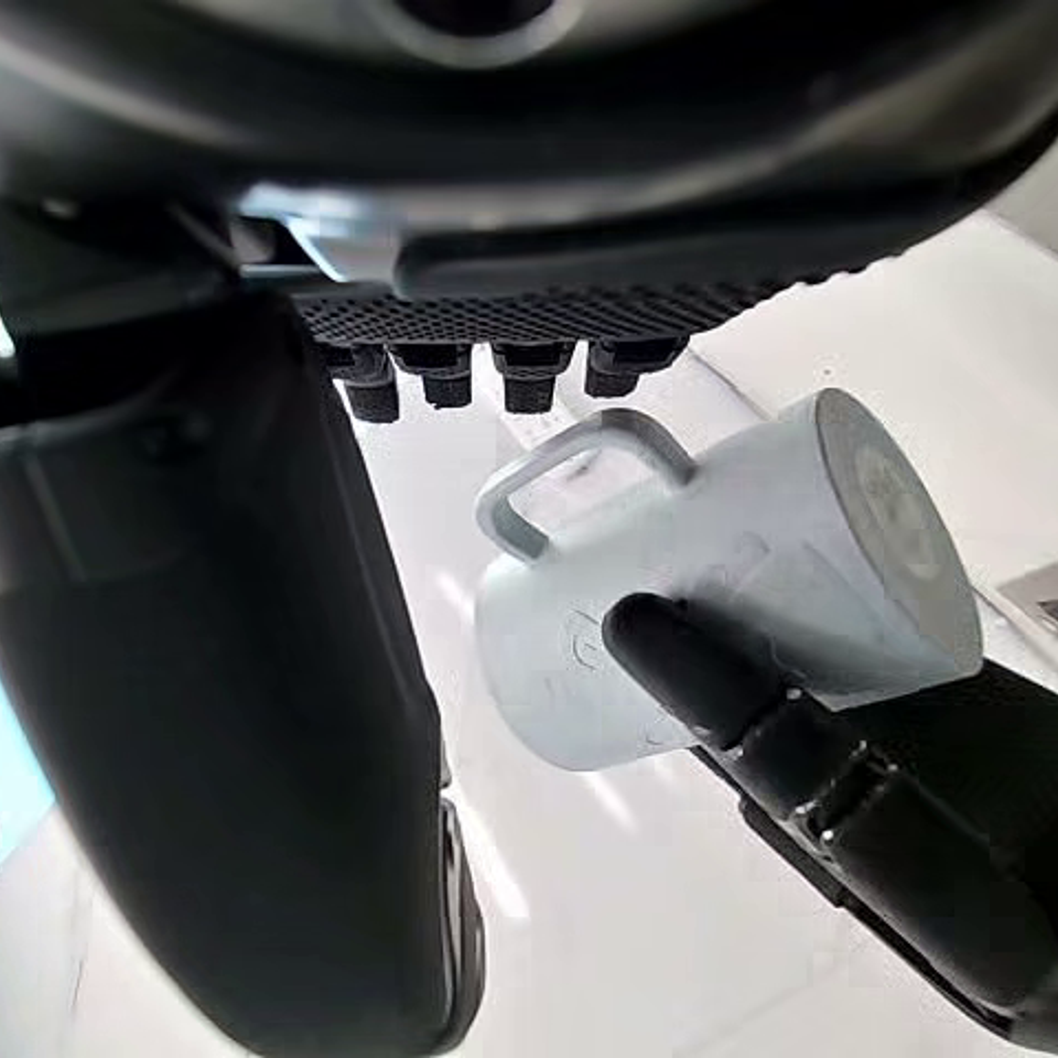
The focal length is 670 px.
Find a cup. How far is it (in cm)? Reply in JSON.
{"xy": [805, 534], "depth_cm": 14.2}
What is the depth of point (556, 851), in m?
0.628
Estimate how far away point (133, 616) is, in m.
0.052
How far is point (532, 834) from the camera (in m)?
0.637
